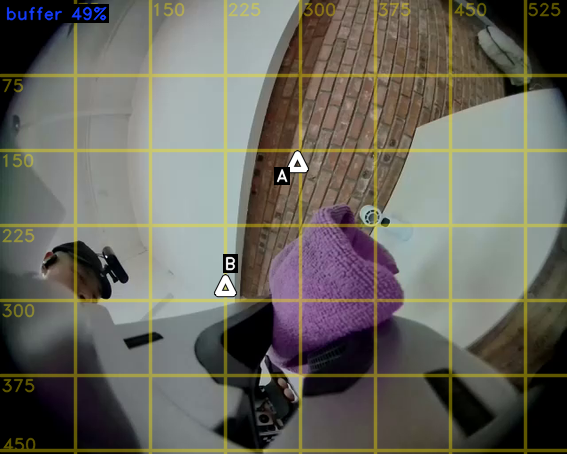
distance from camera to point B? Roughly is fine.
roughly 96 centimeters

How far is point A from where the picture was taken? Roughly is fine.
roughly 61 centimeters

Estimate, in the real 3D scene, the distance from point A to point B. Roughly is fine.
roughly 100 centimeters

